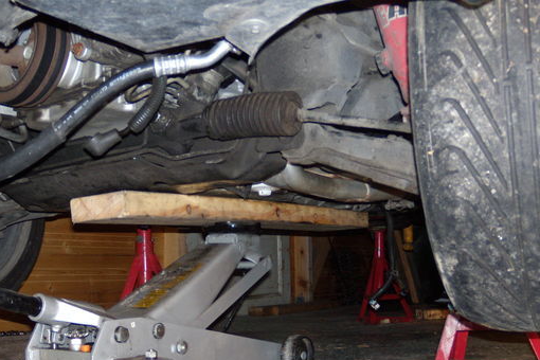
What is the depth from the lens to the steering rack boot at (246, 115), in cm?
98.5
